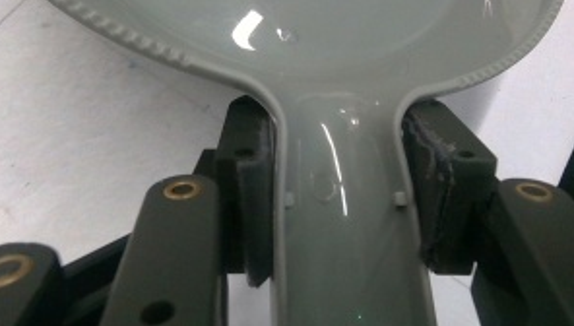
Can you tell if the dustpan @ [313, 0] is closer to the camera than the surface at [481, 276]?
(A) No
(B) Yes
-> A
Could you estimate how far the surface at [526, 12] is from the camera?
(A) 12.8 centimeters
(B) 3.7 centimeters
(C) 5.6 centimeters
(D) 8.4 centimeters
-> A
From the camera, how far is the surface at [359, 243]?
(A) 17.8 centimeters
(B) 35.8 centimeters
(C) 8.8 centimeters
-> C
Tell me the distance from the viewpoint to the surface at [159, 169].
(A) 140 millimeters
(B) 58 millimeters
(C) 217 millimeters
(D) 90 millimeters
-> A
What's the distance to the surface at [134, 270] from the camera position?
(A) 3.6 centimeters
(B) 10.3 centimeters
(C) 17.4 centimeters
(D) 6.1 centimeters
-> D
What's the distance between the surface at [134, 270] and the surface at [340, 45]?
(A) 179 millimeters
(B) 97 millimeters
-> B
